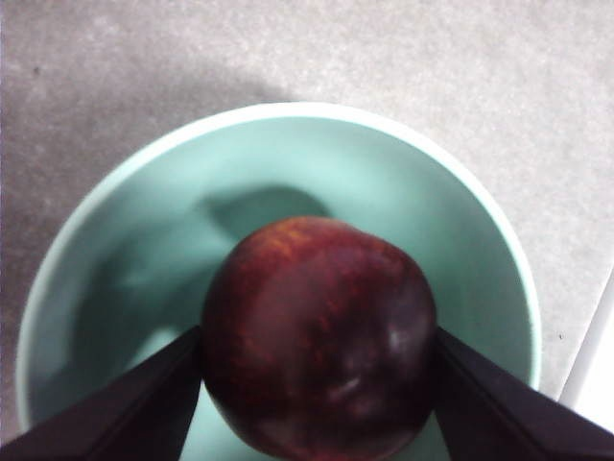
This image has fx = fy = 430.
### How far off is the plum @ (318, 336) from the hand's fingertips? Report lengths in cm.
3.6 cm

